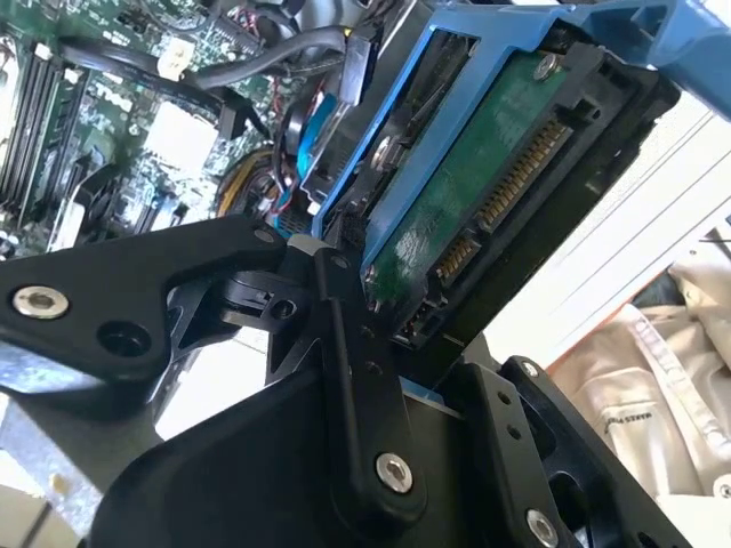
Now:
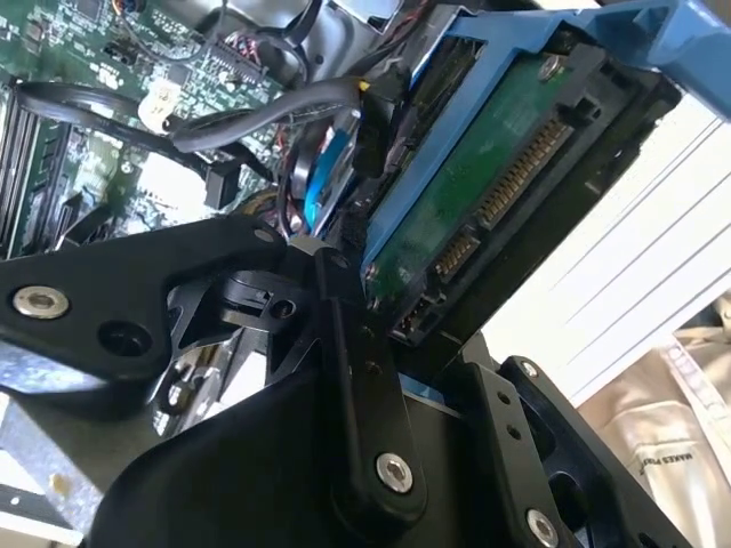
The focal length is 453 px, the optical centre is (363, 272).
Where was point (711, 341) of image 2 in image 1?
[674, 318]
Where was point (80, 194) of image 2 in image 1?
[89, 155]
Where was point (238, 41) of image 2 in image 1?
[239, 15]
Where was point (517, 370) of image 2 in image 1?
on the gripper
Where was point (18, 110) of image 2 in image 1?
[37, 70]
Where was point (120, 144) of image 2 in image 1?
[129, 107]
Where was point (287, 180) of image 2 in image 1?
[282, 138]
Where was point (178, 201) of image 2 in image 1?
[181, 162]
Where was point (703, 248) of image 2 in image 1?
[655, 215]
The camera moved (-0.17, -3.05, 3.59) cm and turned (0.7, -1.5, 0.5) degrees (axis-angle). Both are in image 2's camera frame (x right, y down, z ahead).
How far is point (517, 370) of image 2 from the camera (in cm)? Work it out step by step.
Same point in image 1: it moves with the camera, so can't triangulate
Estimated depth ≈ 11.3 cm
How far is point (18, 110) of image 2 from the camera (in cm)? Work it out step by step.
Same point in image 1: (37, 70)
Lens distortion: small
With the camera's turn undone = (37, 70) rotated by (-0.7, 1.5, -0.5) degrees = (55, 83)
Parallax in x = 55 - 18 = 37 px
Pixels from centre = 55 - 363 = -308 px
Depth = (focal length * move right - pixels from centre * move ahead) / parallax = (453 * (-0.17) - (-308) * 3.59) / 37 = (-77.01 - (-1105.72)) / 37 = 1028.71 / 37 = 27.8 cm
